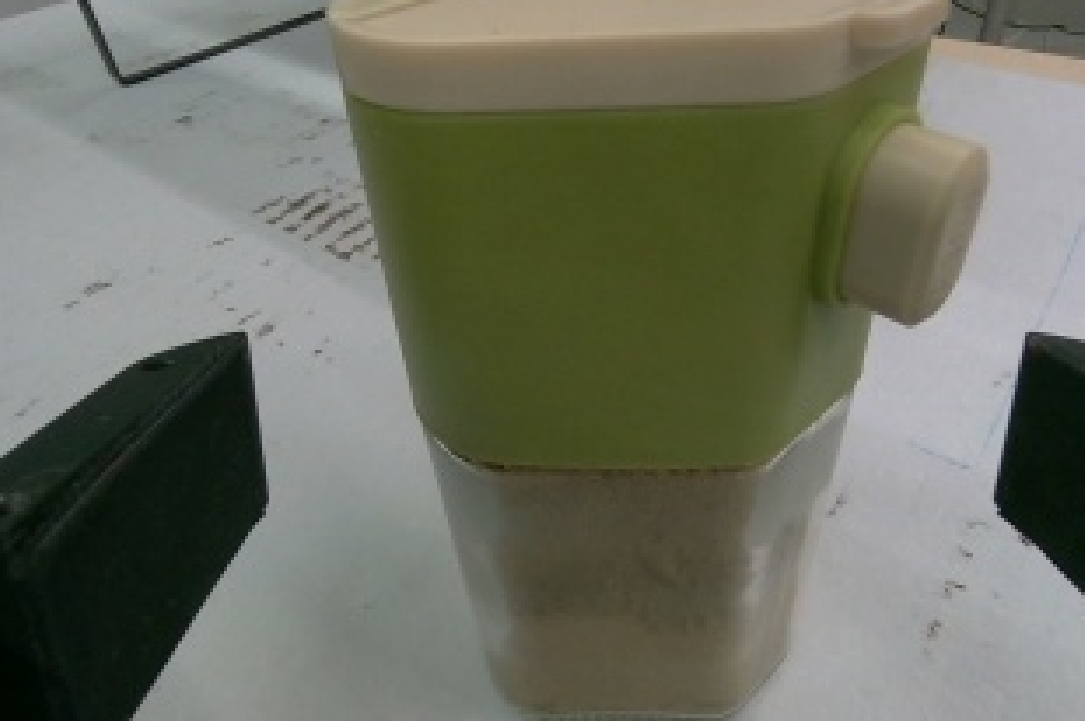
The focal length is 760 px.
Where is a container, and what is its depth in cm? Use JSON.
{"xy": [666, 183], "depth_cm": 6.9}
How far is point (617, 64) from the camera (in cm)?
6.3
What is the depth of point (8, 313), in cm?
25.5
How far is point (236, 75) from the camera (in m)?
0.420
